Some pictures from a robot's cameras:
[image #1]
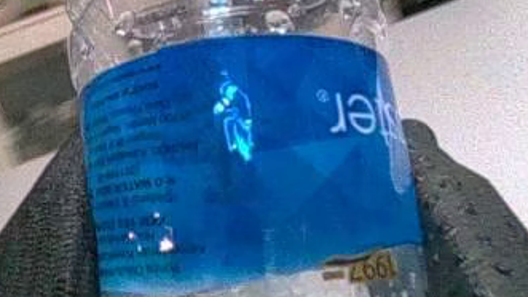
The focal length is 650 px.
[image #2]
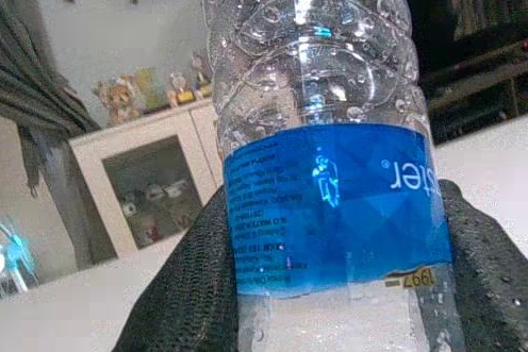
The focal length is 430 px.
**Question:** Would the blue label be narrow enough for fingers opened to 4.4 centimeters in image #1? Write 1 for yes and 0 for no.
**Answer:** 1

